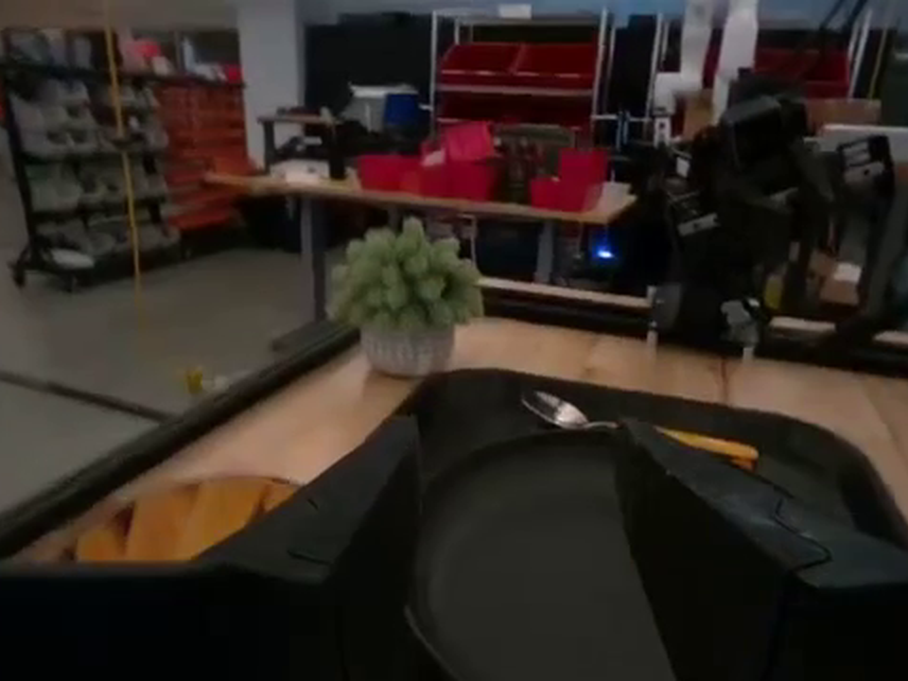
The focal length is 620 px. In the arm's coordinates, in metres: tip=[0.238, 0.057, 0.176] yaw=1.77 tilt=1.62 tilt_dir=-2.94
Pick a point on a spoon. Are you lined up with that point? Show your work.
Spoon: at (553, 409)
Spot straight below the gripper: below the picture
Error right in the picture ≈ 0.066 m
Error up in the picture ≈ 0.390 m
Picture right, in the arm's axes = (cos(yaw), sin(yaw)) = (cos(1.77), sin(1.77)) = (-0.198, 0.980)
Picture up, in the arm's axes = (-sin(yaw), cos(yaw)) = (-0.980, -0.198)
Move = error right × picture right + error up × picture up = 0.066 × (-0.198, 0.980) + 0.390 × (-0.980, -0.198) = (-0.395, -0.013) m
New position = tip + move = (0.238, 0.057) + (-0.395, -0.013) = (-0.157, 0.044) m
Distance to move = √((-0.395)² + (-0.013)²) = 0.395 m
Lined up (within 0.02 m)? 0.395 ≥ 0.02, so no
